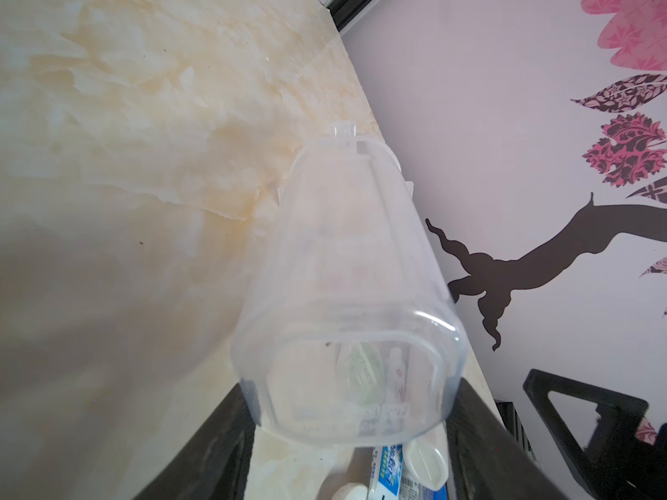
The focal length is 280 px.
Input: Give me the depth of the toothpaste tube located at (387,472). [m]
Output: around 0.180 meters
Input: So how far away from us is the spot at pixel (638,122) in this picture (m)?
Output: around 0.353 meters
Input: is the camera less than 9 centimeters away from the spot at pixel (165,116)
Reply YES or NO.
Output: NO
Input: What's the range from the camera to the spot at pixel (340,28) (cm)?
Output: around 49.4 centimeters
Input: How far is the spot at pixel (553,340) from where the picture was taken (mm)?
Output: around 468 millimeters
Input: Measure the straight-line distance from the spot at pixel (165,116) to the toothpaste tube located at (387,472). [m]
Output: around 0.237 meters
